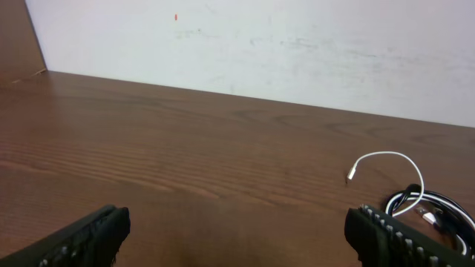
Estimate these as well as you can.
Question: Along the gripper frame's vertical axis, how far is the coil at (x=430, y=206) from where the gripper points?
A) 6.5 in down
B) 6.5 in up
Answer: A

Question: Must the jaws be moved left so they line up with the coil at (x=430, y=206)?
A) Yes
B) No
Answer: B

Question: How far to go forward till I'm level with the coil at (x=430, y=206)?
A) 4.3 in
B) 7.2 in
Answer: B

